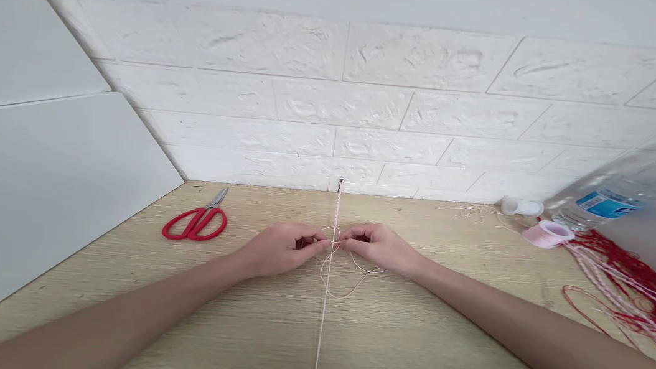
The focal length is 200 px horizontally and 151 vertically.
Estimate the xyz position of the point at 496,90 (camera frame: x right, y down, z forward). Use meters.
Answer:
(0.232, -0.170, 0.274)

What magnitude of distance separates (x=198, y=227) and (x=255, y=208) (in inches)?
3.97

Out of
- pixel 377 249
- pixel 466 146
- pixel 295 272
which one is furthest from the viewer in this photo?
pixel 466 146

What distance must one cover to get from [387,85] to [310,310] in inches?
15.93

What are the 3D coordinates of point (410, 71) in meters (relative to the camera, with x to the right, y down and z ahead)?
(0.107, -0.193, 0.264)

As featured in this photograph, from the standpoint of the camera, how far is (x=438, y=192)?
43.5 centimetres

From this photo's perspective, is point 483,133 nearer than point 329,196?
Yes

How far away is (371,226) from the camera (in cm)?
28.1

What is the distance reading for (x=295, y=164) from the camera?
15.77 inches

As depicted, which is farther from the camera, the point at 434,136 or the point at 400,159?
the point at 400,159

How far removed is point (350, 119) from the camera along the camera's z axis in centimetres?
32.0

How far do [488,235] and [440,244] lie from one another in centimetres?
11.3

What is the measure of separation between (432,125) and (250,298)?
42.1 centimetres

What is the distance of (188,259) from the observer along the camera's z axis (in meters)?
0.29

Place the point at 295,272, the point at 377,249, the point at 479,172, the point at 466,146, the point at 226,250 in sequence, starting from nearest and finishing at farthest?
the point at 377,249 → the point at 295,272 → the point at 226,250 → the point at 466,146 → the point at 479,172

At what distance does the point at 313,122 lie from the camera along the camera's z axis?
1.078ft

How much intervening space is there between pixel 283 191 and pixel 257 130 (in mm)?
175

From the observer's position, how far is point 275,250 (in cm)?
23.9

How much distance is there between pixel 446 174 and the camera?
0.39m

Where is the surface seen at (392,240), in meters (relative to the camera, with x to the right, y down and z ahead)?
(0.088, 0.100, 0.257)

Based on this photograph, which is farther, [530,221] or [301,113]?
[530,221]

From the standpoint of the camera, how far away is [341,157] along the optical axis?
37.7 cm

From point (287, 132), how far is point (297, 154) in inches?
2.17
